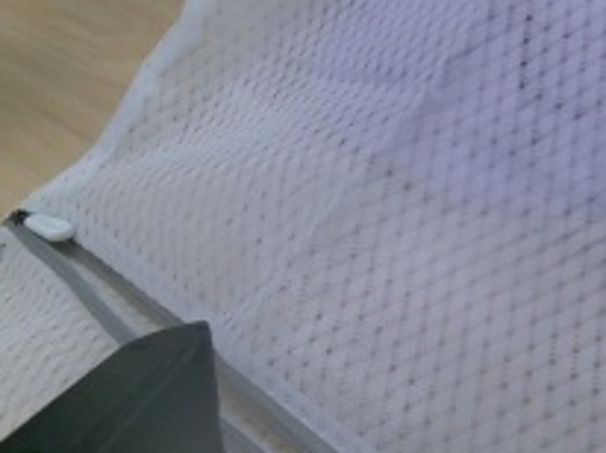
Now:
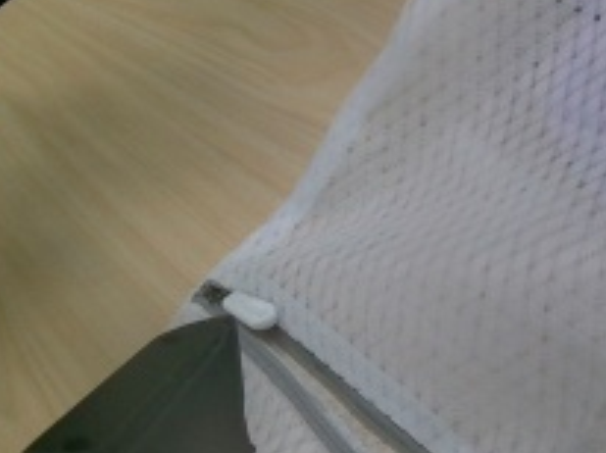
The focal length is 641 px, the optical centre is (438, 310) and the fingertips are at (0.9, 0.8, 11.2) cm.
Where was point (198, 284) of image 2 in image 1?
[8, 212]
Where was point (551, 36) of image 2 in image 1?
[306, 12]
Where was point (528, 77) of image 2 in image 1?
[288, 43]
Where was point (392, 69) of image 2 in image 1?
[182, 37]
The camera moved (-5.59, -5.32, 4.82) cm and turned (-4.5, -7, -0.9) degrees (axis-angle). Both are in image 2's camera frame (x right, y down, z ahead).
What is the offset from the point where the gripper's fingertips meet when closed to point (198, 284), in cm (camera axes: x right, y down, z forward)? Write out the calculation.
Same point in image 1: (8, 212)
Lens distortion: small
Without the rotation = (8, 212) rotated by (4.5, 7, 0.9) degrees = (110, 163)
Shift in y = 163 - 284 = -121 px
Pixels from centre = 163 - 310 = -147 px
Depth = (focal length * move down - pixels from centre * move ahead) / shift = (641 * (-5.32) - (-147) * 4.82) / (-121) = (-3410.12 - (-708.54)) / (-121) = -2701.58 / (-121) = 22.3 cm
Right of the camera = (x - centre x) * depth / focal length = (198 - 438) * 22.3 / 641 = -8.3 cm
Down from the camera = (y - centre y) * depth / focal length = (284 - 310) * 22.3 / 641 = -0.9 cm
Offset = (right, down, depth) - fingertips = (-8.3, -0.9, 22.3) - (0.9, 0.8, 11.2) = (-9.2, -1.7, 11.1) cm
Is that point where the fingertips would close? no
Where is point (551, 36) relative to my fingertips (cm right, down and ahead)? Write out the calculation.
Same point in image 1: (306, 12)
Lens distortion: small
Without the rotation = (306, 12) rotated by (4.5, 7, 0.9) degrees = (388, -47)
Shift in x = 388 - 551 = -163 px
Pixels from centre = 388 - 438 = -50 px
Depth = (focal length * move right - pixels from centre * move ahead) / shift = (641 * (-5.59) - (-50) * 4.82) / (-163) = (-3583.19 - (-241)) / (-163) = -3342.19 / (-163) = 20.5 cm
Right of the camera = (x - centre x) * depth / focal length = (551 - 438) * 20.5 / 641 = 3.6 cm
Down from the camera = (y - centre y) * depth / focal length = (36 - 310) * 20.5 / 641 = -8.8 cm
Offset = (right, down, depth) - fingertips = (3.6, -8.8, 20.5) - (0.9, 0.8, 11.2) = (2.7, -9.6, 9.3) cm
Is that point where the fingertips would close? no
